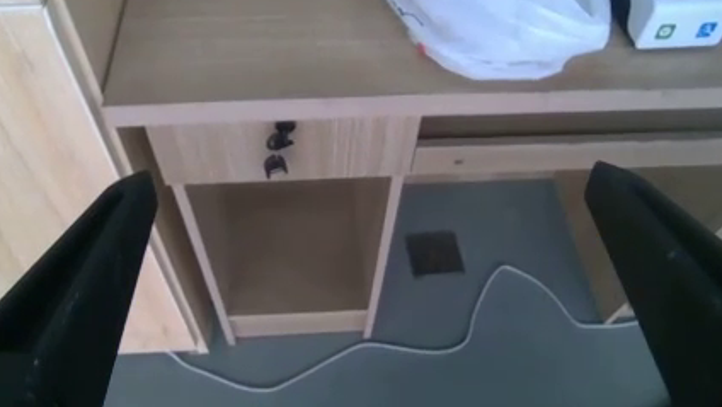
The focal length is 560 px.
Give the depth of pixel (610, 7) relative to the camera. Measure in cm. 66.4cm
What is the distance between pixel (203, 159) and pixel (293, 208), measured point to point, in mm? 525mm
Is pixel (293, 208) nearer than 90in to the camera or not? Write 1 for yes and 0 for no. 1
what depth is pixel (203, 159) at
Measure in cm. 61.9cm
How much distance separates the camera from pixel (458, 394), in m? 1.095m
